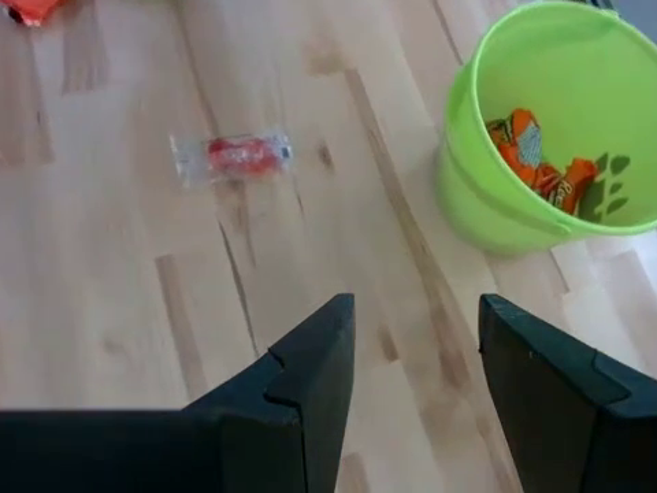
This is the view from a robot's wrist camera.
Which direction, left or right, must x grow across the image so that the green cup near <574, 123> gets a larger x than the small red candy near <232, 155>?
A) left
B) right
B
If a scanner read the photo column by column starting from the left, which would it reach first: the green cup near <574, 123> or the small red candy near <232, 155>?
A) the small red candy
B) the green cup
A
